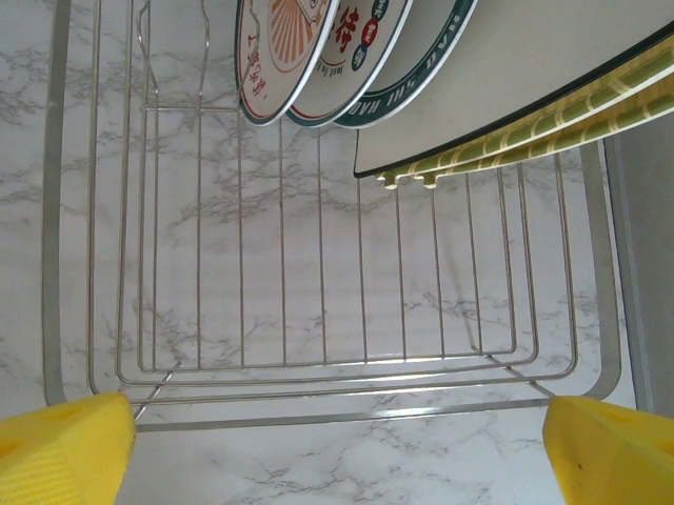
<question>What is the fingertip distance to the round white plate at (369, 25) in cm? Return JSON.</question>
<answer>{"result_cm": 23.6}</answer>
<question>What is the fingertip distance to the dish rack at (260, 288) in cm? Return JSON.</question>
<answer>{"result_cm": 24.2}</answer>
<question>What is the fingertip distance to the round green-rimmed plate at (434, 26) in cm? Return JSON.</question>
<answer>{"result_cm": 23.2}</answer>
